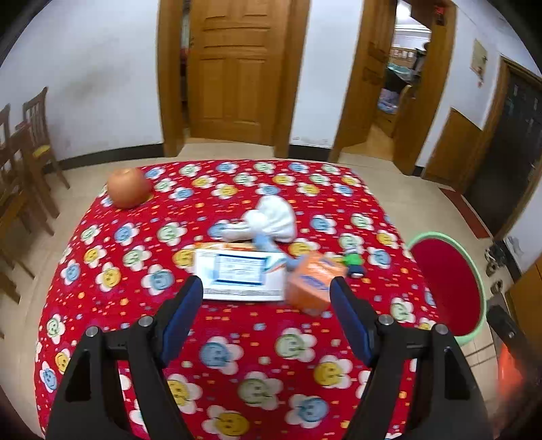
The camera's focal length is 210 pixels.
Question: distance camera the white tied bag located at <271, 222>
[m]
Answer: 0.244 metres

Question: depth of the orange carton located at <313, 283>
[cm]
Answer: 18.3 centimetres

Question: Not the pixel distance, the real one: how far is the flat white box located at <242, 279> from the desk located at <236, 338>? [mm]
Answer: 60 millimetres

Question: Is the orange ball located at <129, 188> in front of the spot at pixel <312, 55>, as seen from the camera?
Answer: yes

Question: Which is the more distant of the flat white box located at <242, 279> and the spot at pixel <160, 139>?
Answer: the spot at pixel <160, 139>

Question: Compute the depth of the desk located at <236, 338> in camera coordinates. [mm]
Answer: 178 millimetres

